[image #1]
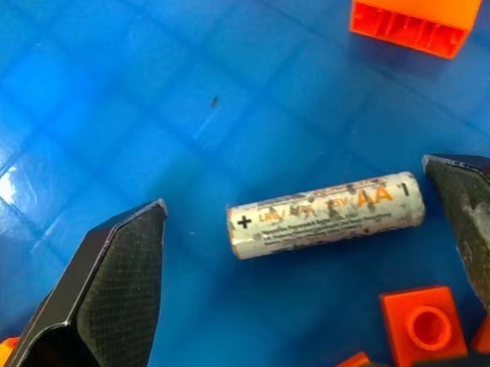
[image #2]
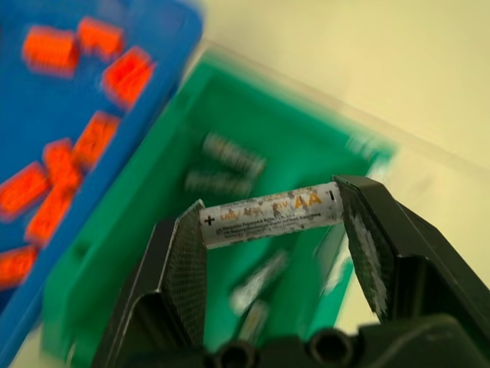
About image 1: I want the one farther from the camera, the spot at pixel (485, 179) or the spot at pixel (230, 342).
the spot at pixel (230, 342)
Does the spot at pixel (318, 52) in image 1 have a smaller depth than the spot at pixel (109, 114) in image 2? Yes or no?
yes
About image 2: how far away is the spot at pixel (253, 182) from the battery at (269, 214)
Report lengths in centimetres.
13.2 cm
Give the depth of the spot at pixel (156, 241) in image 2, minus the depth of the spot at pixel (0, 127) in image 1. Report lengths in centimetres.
-6.2 cm
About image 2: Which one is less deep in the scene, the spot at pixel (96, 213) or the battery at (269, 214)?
the battery at (269, 214)
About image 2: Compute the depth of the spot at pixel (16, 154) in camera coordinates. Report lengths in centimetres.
20.7 cm
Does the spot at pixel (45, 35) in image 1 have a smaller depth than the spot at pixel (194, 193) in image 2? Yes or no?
yes
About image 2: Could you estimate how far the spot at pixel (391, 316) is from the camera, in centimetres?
6.7 cm
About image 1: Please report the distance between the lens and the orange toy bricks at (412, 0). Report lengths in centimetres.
10.2 cm
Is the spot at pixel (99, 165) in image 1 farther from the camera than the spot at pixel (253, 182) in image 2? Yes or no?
no
